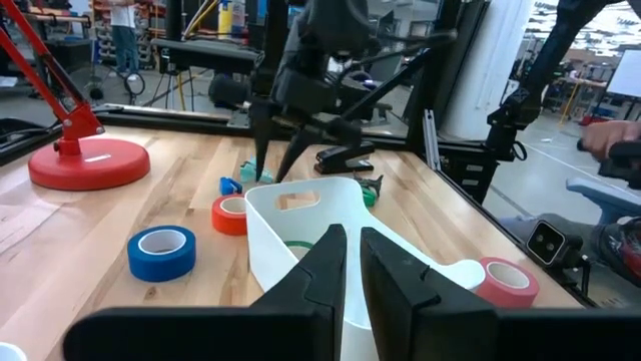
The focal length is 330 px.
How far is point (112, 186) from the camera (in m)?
0.45
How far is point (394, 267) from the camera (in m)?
0.07
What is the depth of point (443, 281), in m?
0.07
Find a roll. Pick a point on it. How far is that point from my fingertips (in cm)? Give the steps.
Where the fingertips would meet: at (353, 240), depth ~ 11.0 cm
Roll: at (161, 249), depth ~ 33.3 cm
Forward = object depth - fingertip depth = 33.3 - 11.0 = 22.3 cm
Right of the fingertips ~ -17.7 cm
Down from the fingertips ~ 4.8 cm
Distance = sqrt(forward**2 + right**2 + down**2) = sqrt(22.3**2 + (-17.7)**2 + 4.8**2) = 28.9 cm
